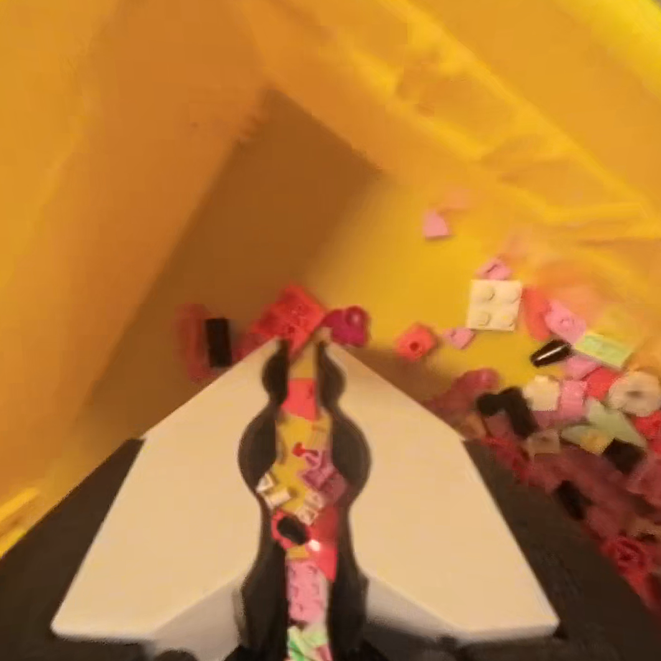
**What's the depth to pixel (41, 231)?**
Around 99 millimetres

**Out of pixel (659, 177) and pixel (245, 271), which one is the farther away?**
Pixel (245, 271)

**Depth reading at pixel (609, 151)?**
Around 87 millimetres

